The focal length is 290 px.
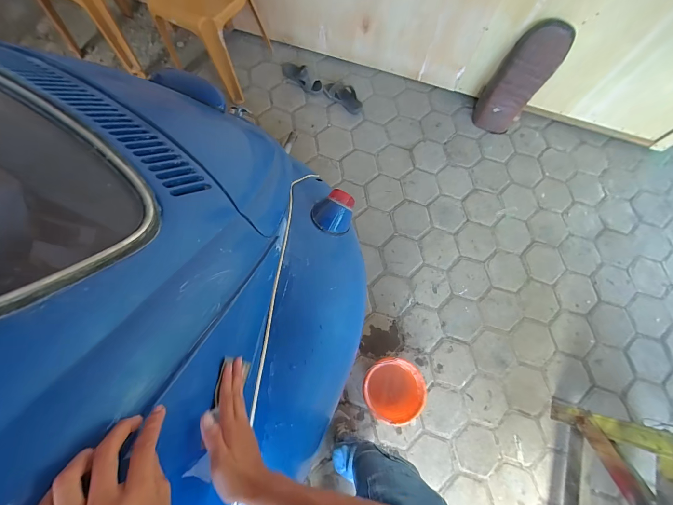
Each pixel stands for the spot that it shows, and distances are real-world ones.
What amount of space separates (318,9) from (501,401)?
209.1 centimetres

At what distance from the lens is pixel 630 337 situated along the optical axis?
53.01 inches

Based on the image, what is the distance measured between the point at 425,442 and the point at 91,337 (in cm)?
132.5

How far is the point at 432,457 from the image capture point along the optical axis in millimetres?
1210

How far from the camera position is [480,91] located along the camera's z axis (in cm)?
157.7

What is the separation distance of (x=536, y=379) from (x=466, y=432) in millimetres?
401

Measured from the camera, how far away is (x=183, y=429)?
372 millimetres

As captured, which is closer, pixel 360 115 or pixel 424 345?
pixel 424 345

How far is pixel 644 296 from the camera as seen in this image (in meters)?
1.377

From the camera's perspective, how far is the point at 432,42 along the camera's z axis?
1485 millimetres

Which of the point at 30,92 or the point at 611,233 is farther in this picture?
the point at 611,233

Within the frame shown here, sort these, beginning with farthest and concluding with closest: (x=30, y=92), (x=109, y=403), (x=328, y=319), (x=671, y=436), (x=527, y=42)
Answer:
(x=527, y=42), (x=671, y=436), (x=328, y=319), (x=30, y=92), (x=109, y=403)

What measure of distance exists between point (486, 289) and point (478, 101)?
0.999m

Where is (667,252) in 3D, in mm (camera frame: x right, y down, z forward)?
(1655, -2, 1474)

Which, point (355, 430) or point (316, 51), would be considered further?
point (316, 51)

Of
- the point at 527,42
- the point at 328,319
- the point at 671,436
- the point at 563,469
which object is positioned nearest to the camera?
the point at 328,319

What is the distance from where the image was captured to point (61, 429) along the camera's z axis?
0.257 m

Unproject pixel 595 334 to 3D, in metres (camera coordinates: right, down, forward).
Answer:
(1.184, 0.376, 1.347)

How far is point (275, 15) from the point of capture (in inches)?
65.22

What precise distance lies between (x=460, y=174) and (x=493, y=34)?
2.030 feet

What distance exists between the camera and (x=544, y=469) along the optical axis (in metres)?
1.197

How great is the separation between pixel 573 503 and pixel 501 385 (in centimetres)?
42.0

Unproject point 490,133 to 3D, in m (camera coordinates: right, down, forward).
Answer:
(0.849, -0.653, 1.633)
